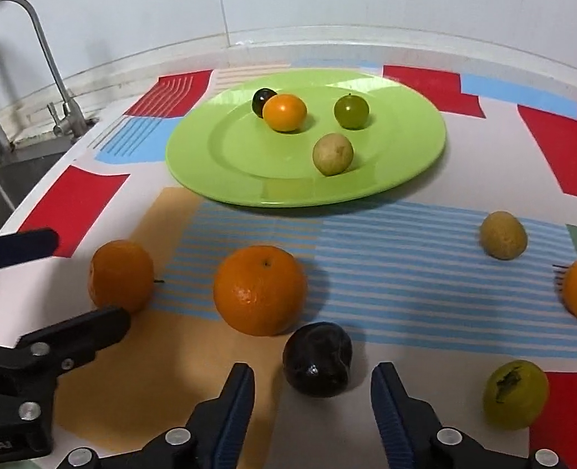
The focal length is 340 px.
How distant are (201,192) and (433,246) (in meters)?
0.141

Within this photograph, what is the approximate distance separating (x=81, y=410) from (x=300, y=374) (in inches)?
4.65

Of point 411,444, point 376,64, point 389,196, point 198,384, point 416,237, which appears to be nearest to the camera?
point 411,444

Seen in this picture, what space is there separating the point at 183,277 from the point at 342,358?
10.5cm

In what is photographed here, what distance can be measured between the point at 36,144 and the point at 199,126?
1.338ft

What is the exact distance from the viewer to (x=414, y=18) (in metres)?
0.306

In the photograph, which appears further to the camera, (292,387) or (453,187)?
(453,187)

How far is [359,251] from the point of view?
0.182 metres

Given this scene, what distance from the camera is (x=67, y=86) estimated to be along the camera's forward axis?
45.8 centimetres

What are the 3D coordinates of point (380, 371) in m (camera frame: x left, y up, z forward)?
(-0.029, -0.043, 0.099)

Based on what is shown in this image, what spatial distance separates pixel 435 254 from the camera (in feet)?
0.571

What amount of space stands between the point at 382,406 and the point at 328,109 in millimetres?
258

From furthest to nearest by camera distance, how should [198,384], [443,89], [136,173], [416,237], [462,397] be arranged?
[443,89]
[136,173]
[416,237]
[198,384]
[462,397]

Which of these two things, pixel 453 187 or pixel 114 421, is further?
pixel 453 187

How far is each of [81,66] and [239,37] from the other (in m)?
0.286

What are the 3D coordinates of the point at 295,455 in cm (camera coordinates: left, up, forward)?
(-0.1, -8.6, 11.4)

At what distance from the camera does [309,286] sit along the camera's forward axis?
0.558 feet

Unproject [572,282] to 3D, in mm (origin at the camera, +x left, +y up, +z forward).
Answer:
(-144, -19, 129)

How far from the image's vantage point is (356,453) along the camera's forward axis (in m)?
0.111

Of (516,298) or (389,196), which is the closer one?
(516,298)

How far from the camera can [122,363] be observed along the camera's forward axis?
151 millimetres

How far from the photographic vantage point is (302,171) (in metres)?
0.230

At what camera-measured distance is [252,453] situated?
0.380 ft
